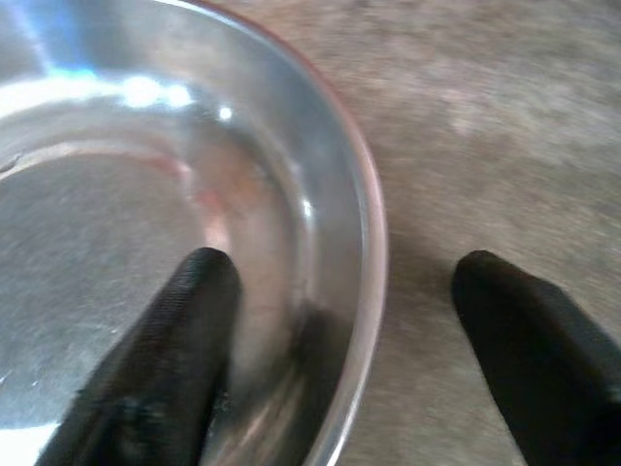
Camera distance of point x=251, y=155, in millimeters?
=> About 125 mm.
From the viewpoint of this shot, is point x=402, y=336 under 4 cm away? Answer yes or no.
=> no
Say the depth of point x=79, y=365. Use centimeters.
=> I'd estimate 9.8 cm.
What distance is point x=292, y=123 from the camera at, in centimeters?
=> Close to 11.9 cm.
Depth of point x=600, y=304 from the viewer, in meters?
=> Depth: 0.104 m.
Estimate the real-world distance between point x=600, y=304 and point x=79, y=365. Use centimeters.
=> About 13.6 cm.
